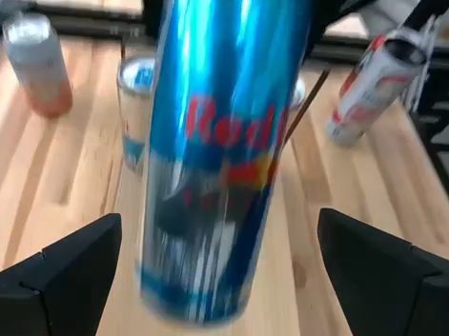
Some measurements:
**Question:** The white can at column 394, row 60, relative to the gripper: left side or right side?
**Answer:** right

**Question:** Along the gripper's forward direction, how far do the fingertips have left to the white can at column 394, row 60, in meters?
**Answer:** 0.297 meters

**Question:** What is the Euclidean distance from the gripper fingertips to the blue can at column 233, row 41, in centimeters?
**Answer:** 6.1 centimeters

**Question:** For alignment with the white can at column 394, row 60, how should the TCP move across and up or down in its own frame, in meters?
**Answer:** 0.241 meters right; 0.059 meters up

